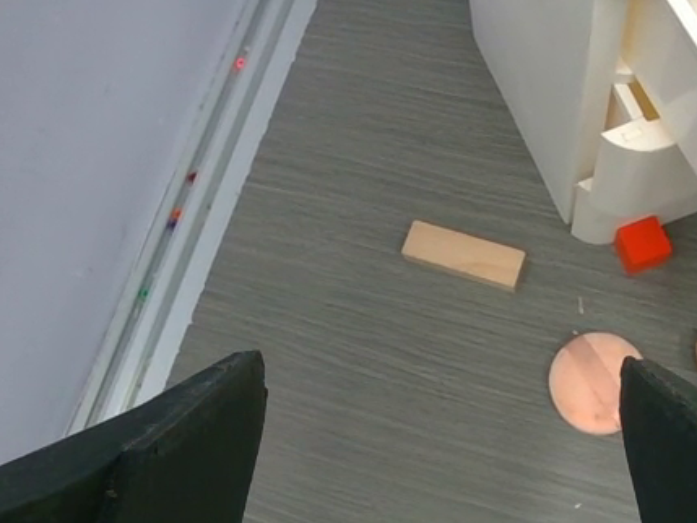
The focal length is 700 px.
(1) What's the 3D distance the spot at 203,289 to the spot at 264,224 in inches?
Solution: roughly 2 inches
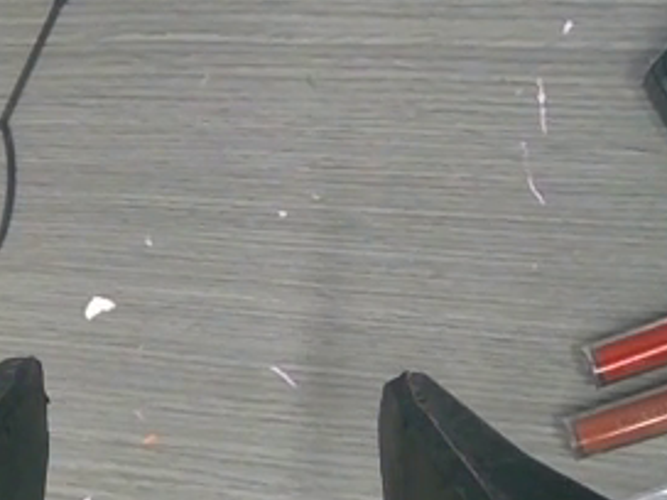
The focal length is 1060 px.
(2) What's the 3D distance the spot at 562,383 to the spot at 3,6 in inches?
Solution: roughly 9 inches
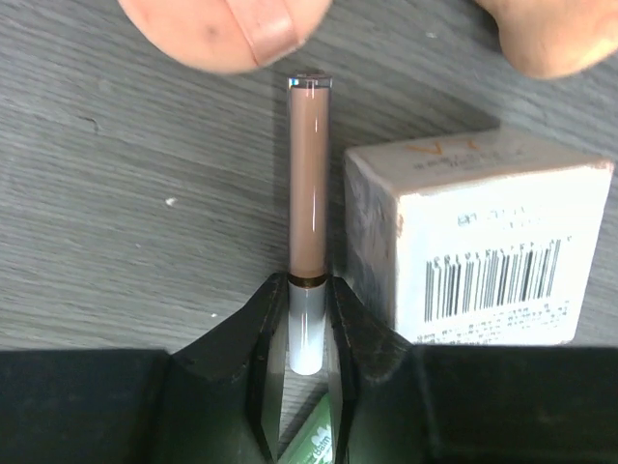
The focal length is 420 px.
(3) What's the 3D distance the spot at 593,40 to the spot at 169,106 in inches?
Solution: roughly 4 inches
